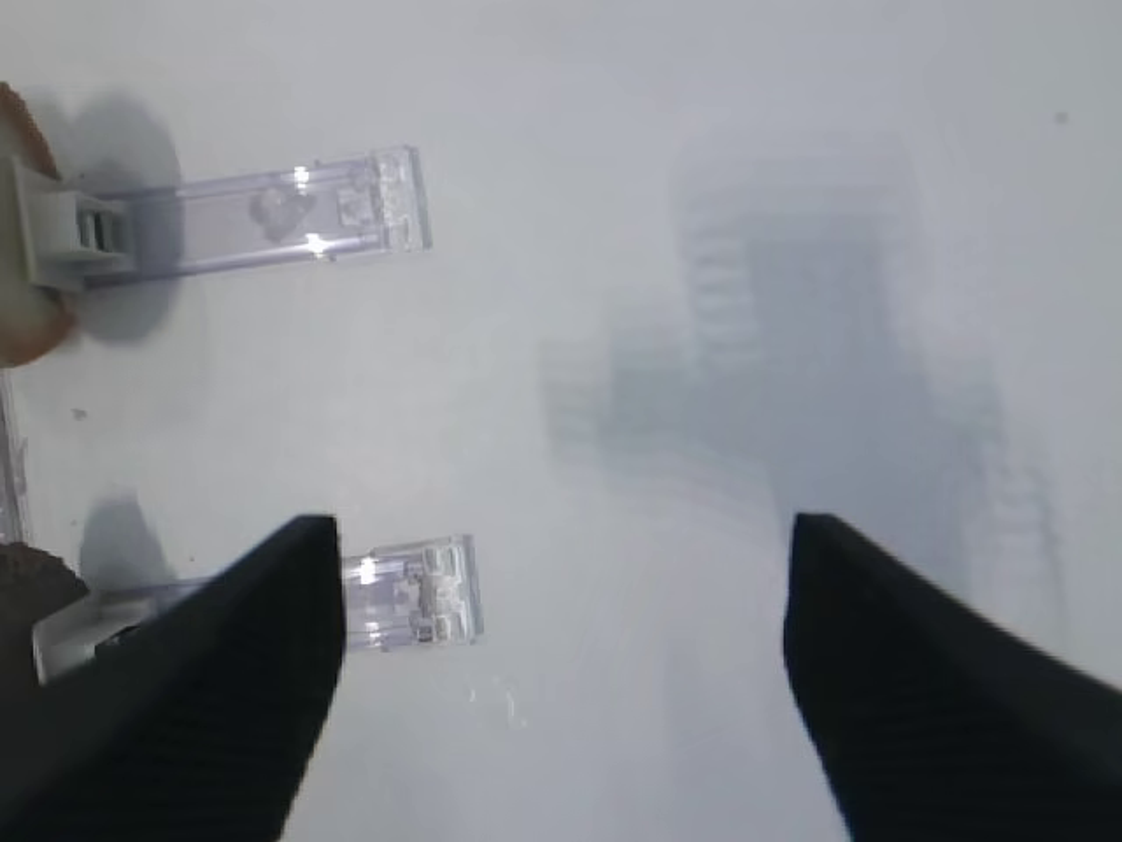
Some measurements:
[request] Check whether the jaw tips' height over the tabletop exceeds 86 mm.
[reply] yep
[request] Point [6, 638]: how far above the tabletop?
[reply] Its height is 59 mm.
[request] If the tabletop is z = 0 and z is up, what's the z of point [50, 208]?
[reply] Its height is 42 mm.
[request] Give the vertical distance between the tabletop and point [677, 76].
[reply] It's 0 mm up.
